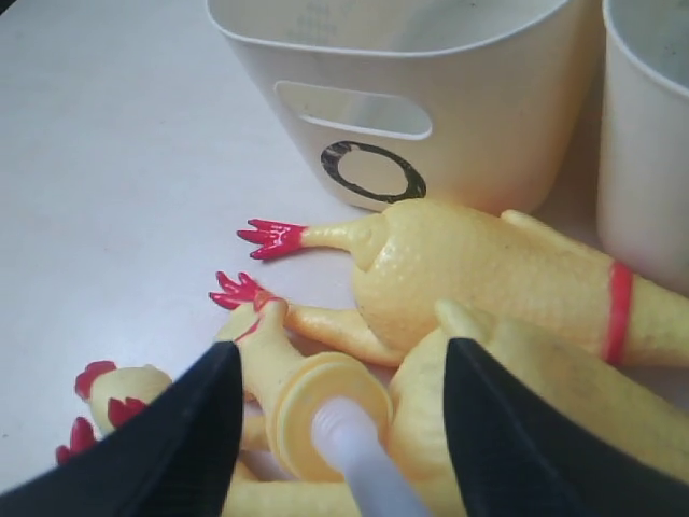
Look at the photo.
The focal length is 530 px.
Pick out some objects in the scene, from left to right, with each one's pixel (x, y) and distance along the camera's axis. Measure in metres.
yellow rubber chicken: [113, 395], 0.260 m
yellow rubber chicken: [410, 255], 0.230 m
white plastic bin: [477, 103], 0.210 m
white plastic bin: [644, 190], 0.201 m

